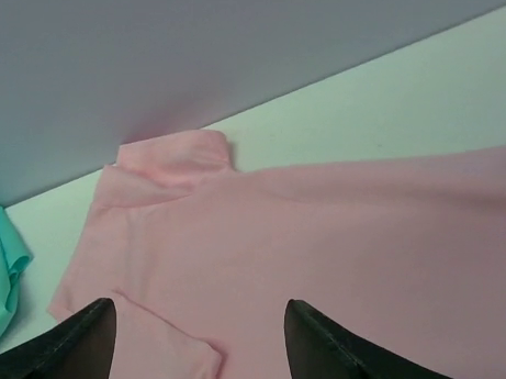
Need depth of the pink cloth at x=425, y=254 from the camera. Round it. Around 31 centimeters.
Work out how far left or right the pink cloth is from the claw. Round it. 16 centimeters right.
